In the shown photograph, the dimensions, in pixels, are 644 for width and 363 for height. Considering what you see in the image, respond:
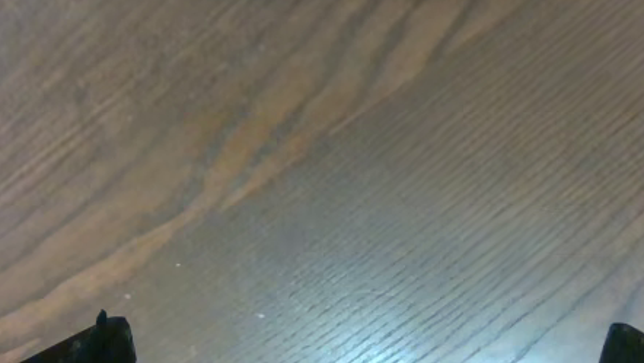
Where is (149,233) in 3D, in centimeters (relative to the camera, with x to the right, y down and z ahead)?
(-9.9, 3.1, 28.4)

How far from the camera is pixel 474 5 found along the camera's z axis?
0.245 m

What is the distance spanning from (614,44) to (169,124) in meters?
0.246

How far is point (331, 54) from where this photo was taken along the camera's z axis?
0.259 m

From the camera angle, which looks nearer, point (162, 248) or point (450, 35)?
point (450, 35)

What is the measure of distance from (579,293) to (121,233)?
0.867 feet

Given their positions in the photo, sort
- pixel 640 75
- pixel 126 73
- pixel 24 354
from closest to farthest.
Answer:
pixel 640 75, pixel 126 73, pixel 24 354

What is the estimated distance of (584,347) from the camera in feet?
0.833

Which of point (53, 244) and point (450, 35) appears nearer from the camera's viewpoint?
point (450, 35)

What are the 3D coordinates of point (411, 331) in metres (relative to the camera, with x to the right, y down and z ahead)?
(0.052, 0.086, 0.267)

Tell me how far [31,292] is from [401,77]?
25.3 centimetres

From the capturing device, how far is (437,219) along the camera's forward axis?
25.9 centimetres

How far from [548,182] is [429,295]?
3.58 inches

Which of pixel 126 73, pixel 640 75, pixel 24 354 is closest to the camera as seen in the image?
pixel 640 75

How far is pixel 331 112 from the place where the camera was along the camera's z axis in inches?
10.30

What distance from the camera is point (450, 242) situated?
25.9 centimetres

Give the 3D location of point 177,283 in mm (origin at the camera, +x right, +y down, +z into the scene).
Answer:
(-84, 60, 284)

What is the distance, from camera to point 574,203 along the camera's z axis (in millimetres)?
247

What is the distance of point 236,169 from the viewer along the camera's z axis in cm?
27.2

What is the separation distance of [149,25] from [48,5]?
2.32 inches

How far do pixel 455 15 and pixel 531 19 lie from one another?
40 mm

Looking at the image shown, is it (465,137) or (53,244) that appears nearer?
(465,137)

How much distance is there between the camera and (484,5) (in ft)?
0.801
